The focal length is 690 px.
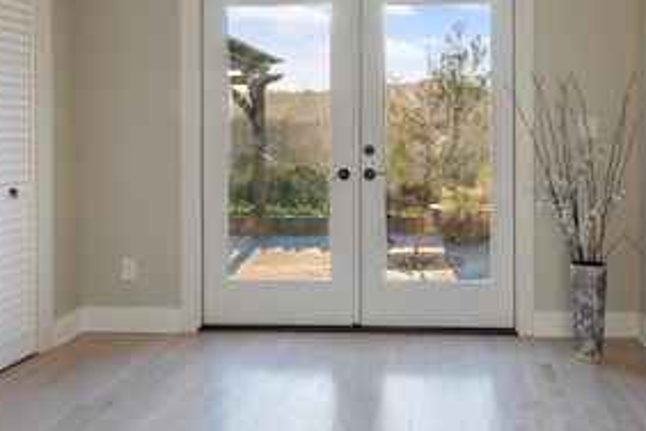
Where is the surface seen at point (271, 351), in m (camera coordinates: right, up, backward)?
(-0.25, -0.70, -3.85)

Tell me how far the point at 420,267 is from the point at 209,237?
1.24 m

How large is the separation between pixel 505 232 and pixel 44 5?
282 centimetres

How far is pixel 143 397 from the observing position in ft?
10.9

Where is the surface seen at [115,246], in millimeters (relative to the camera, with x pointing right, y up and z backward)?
(-1187, -152, -4279)

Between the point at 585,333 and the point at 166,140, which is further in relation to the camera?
the point at 166,140

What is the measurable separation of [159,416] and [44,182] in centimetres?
153

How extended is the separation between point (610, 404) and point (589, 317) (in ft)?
2.00

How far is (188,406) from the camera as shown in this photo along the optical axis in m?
3.19

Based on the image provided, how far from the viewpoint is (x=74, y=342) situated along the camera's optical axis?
164 inches

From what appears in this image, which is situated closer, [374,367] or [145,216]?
[374,367]

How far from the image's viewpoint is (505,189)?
3.86 metres

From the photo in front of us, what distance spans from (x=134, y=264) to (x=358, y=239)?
52.1 inches

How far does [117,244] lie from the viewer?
4276 millimetres

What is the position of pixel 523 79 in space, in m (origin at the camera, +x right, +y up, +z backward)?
(1.14, 0.77, -3.74)

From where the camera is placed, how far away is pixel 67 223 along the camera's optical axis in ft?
13.8

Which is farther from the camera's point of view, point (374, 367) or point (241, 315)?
point (241, 315)

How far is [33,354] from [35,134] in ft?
3.80

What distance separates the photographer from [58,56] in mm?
3979

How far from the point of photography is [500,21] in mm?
3739

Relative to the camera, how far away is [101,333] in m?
4.30
